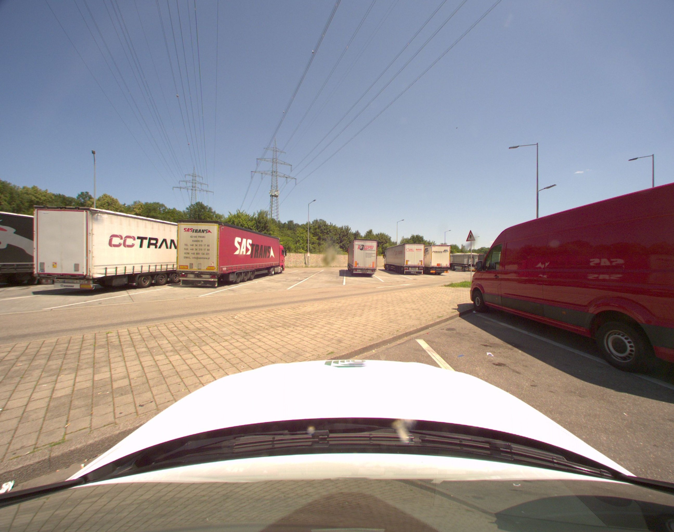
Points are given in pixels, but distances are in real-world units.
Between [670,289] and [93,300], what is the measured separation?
54.4ft

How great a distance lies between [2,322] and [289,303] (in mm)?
7726

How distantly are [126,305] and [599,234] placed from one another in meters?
13.8

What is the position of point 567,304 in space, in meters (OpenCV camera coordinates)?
(4.06, 0.70, 4.54)

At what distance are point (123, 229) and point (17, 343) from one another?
429 inches

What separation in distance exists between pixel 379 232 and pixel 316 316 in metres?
68.8

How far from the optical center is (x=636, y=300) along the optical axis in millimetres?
3364

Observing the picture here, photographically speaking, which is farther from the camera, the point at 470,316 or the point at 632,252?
the point at 470,316

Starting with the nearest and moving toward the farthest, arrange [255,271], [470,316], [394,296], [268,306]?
1. [470,316]
2. [268,306]
3. [394,296]
4. [255,271]

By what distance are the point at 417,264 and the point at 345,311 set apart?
2636cm

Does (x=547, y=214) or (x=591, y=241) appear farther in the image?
(x=547, y=214)

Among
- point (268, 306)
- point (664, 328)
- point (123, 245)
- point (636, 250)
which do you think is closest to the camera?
point (664, 328)

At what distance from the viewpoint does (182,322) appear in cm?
592

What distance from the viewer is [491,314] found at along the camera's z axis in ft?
25.0

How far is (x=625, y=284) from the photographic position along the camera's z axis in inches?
139

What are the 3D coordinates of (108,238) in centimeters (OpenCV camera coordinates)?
(-1134, -128, 1226)

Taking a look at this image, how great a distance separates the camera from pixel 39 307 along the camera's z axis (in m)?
9.16

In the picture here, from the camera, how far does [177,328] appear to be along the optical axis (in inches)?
216

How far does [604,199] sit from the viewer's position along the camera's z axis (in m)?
3.98

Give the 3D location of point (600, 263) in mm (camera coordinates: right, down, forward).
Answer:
(4044, -24, 3938)

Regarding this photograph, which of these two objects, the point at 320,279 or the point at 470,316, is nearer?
the point at 470,316

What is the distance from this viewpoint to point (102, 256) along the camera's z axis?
12001 millimetres

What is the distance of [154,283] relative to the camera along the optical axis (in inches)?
615
